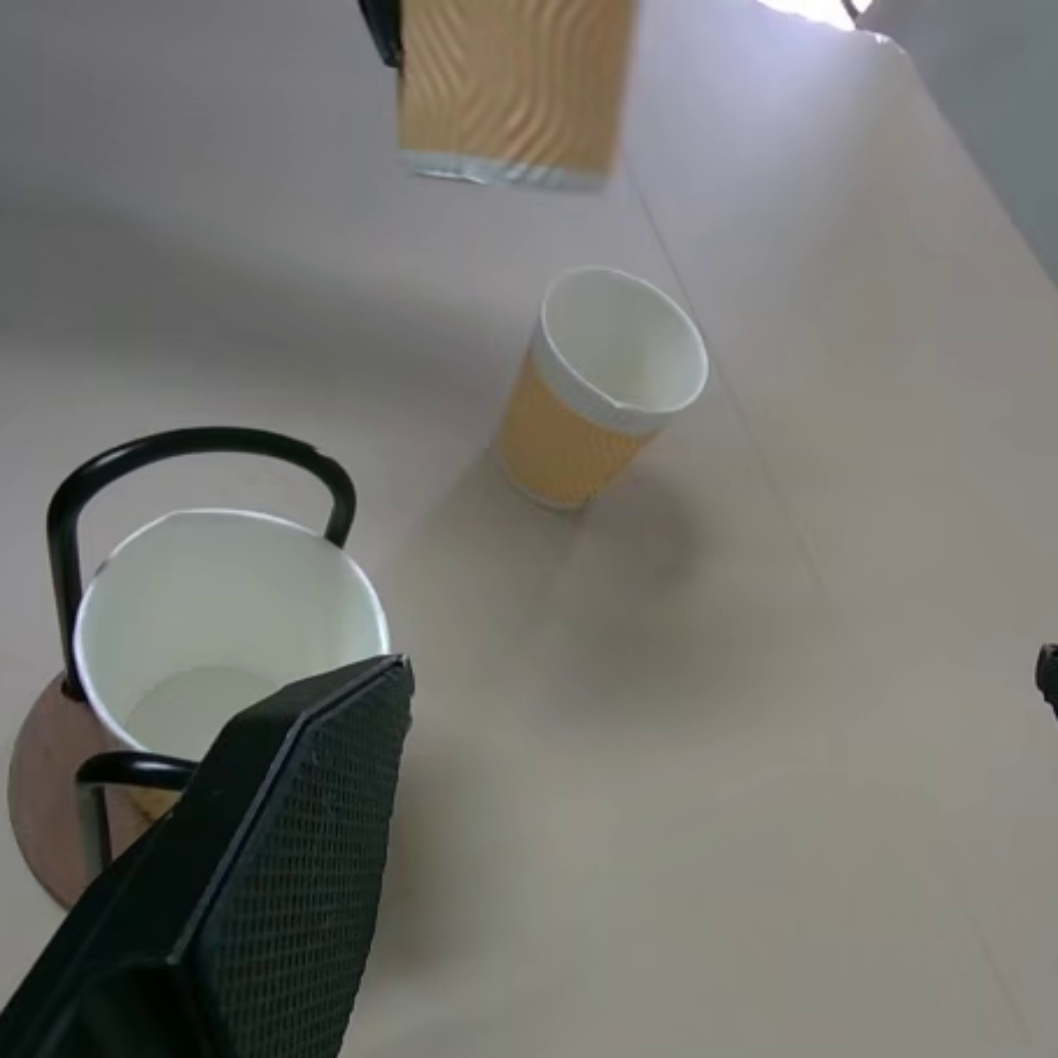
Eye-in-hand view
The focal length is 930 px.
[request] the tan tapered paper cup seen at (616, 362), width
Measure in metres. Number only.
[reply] 0.063
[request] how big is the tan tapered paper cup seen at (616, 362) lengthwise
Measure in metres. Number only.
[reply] 0.099
